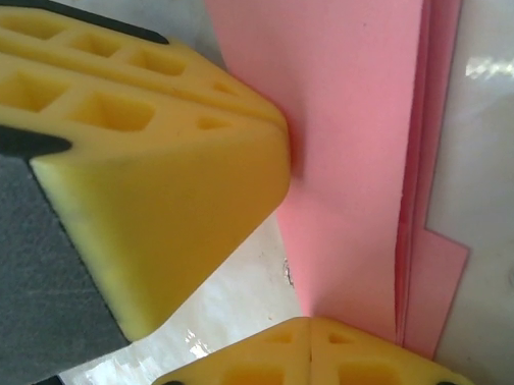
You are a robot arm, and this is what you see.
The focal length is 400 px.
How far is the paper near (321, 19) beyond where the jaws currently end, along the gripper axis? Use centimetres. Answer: about 0.7cm
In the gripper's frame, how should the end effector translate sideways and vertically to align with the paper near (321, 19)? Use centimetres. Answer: 0.1cm to the right / 6.8cm up
